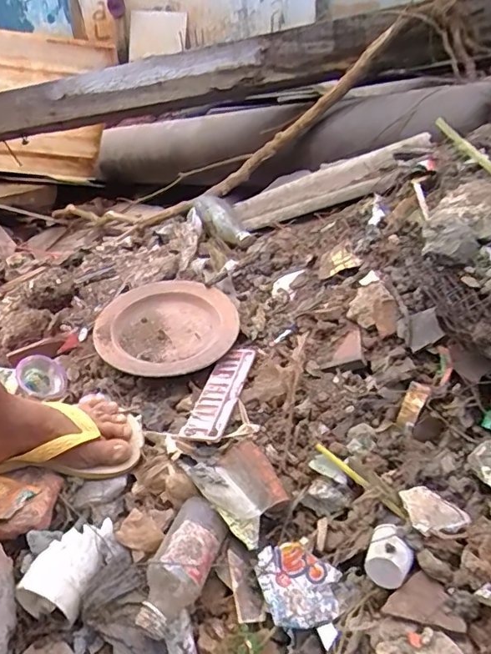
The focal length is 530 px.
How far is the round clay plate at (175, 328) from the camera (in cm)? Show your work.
Edge pixels: (93, 341), (239, 317)
Physical size ≈ 20.5 cm
Apparent size = √((239 - 93)² + (341 - 317)²) = 148 px
Depth = focal length · physical size / apparent size = 530 · 20.5 / 148 = 73.4 cm
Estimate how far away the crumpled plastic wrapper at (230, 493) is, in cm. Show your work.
Edge pixels: (184, 458), (256, 548)
Physical size ≈ 11.6 cm
Apparent size = √((256 - 184)² + (548 - 458)²) = 115 px
Depth = focal length · physical size / apparent size = 530 · 11.6 / 115 = 53.5 cm
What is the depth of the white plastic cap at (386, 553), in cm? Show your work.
Edge pixels: (389, 523), (389, 590)
Physical size ≈ 5.7 cm
Apparent size = 590 - 523 = 67 px
Depth = focal length · physical size / apparent size = 530 · 5.7 / 67 = 45.1 cm
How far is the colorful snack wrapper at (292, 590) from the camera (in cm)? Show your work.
Edge pixels: (297, 542), (297, 629)
Physical size ≈ 7.9 cm
Apparent size = 629 - 542 = 87 px
Depth = focal length · physical size / apparent size = 530 · 7.9 / 87 = 48.1 cm
